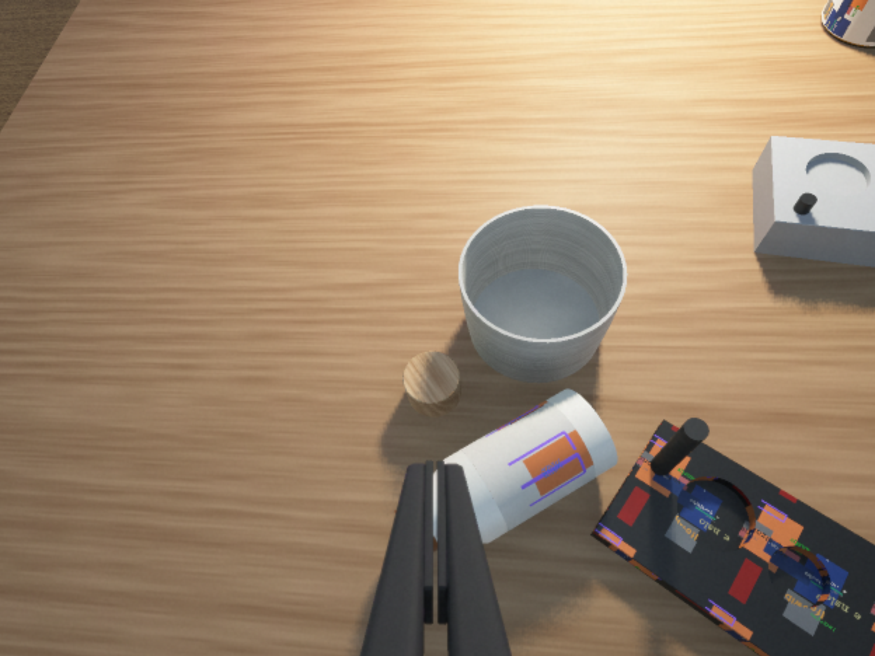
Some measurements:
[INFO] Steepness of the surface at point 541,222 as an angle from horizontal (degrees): 88
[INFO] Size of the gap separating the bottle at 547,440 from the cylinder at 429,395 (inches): 1.3
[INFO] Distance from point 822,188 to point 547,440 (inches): 10.9
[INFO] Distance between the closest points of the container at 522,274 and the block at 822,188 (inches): 4.7
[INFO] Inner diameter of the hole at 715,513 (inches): 1.6
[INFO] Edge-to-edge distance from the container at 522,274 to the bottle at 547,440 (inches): 0.7
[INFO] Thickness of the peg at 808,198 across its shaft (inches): 0.4
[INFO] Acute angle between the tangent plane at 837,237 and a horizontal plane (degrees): 90
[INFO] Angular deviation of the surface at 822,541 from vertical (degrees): 90
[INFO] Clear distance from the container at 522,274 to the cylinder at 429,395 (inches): 0.8
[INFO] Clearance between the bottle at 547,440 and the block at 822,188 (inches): 7.5
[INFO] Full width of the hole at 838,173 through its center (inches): 1.6
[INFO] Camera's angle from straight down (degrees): 30
